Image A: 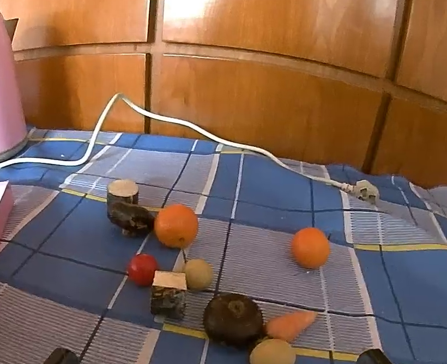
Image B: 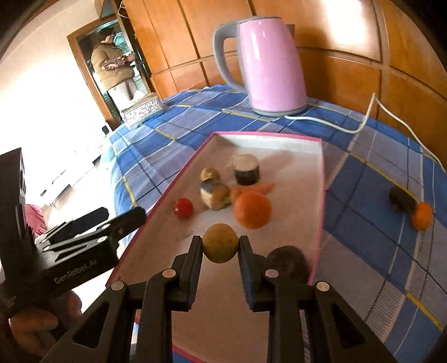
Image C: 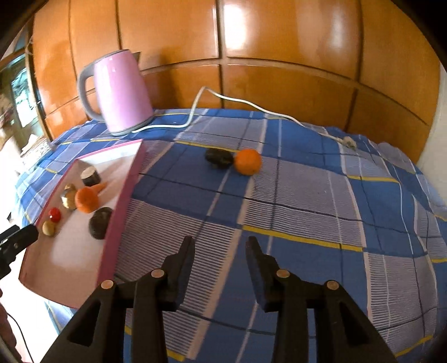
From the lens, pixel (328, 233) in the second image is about 16 centimetres away.
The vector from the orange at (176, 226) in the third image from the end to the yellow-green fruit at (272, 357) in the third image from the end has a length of 15 centimetres.
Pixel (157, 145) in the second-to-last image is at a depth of 41 centimetres.
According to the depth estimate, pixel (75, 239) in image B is 9 centimetres from the camera.
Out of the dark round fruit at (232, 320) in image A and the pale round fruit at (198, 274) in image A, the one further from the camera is the pale round fruit.
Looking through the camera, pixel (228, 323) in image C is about 12 centimetres away.
